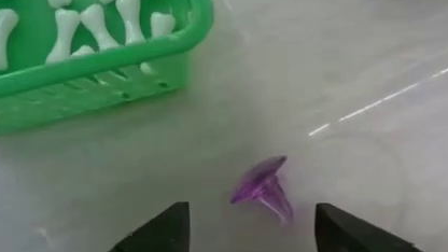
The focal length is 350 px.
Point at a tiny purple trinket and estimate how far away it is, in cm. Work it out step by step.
Pixel: (262, 187)
Edge pixels: (233, 194), (282, 189)
Apparent size = √((282 − 233)² + (194 − 189)²) = 49 px
Physical size ≈ 1.8 cm
Depth = focal length × physical size ÷ apparent size = 350 × 1.8 ÷ 49 = 12.9 cm
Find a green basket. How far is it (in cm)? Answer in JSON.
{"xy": [37, 80], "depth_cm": 7.8}
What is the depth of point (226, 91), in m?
0.132
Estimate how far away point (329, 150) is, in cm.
12.6
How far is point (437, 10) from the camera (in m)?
0.131
